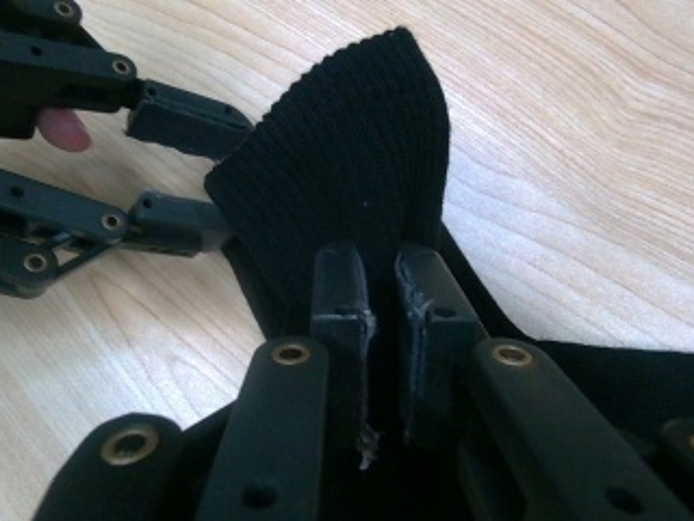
Estimate how far from the lens the black knit cloth seen at (356, 163) is. Report lengths in cm.
Answer:
11.0 centimeters
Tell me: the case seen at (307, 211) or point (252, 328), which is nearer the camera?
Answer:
No case visible
